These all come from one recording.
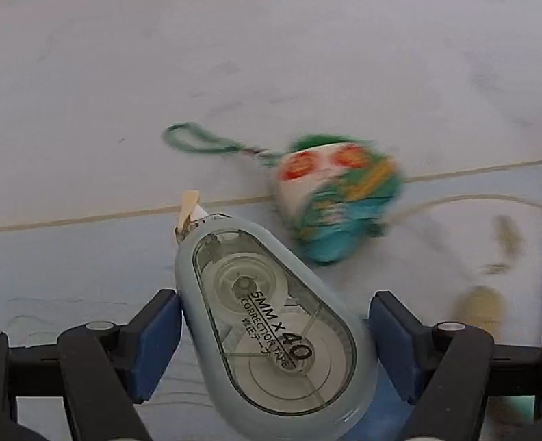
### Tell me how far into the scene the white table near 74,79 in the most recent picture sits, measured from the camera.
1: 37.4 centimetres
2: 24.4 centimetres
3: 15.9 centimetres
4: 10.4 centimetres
1

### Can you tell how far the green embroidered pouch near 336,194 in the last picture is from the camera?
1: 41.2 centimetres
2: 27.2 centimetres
2

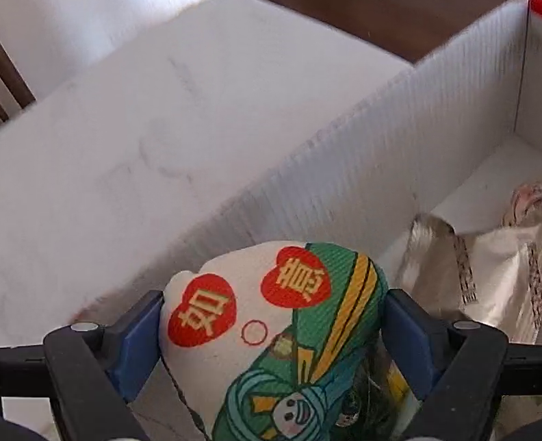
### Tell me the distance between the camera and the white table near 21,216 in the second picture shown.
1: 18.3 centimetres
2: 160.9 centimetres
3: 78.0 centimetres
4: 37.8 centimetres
4

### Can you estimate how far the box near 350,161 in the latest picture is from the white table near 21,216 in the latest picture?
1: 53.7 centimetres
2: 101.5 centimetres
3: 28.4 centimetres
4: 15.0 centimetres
3

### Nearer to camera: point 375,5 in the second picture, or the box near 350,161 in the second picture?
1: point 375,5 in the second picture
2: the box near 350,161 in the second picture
2

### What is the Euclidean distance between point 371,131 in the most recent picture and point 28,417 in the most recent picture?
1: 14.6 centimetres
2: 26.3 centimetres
2

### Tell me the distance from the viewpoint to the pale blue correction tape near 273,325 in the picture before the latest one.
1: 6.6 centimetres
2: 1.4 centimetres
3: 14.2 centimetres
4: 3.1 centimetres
3

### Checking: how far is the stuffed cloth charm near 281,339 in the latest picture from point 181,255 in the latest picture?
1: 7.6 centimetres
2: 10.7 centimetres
1

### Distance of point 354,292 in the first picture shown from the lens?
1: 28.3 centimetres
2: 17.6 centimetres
1

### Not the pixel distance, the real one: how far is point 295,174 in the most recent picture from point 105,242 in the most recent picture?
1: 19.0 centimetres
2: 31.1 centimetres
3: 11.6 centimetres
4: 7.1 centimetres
1

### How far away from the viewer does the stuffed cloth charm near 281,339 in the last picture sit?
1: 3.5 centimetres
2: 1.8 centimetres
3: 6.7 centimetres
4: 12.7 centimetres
4

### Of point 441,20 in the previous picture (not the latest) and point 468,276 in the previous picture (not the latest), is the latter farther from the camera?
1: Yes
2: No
2

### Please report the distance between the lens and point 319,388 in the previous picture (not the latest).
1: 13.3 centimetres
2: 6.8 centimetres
1

